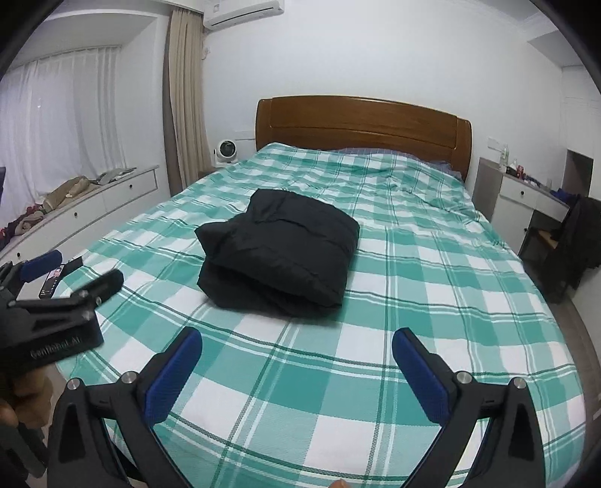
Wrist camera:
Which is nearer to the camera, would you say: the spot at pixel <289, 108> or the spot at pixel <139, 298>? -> The nearer one is the spot at pixel <139, 298>.
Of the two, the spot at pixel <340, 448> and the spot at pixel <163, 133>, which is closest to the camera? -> The spot at pixel <340, 448> is nearer.
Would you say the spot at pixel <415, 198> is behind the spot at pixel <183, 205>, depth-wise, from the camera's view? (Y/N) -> Y.
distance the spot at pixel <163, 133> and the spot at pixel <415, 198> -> It's about 221.8 cm.
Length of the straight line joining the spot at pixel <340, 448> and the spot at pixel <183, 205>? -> About 94.7 cm, straight-line.
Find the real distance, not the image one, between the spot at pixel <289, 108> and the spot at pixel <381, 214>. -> ~142.6 cm
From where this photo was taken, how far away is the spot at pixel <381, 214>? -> It's 84.1 cm away.
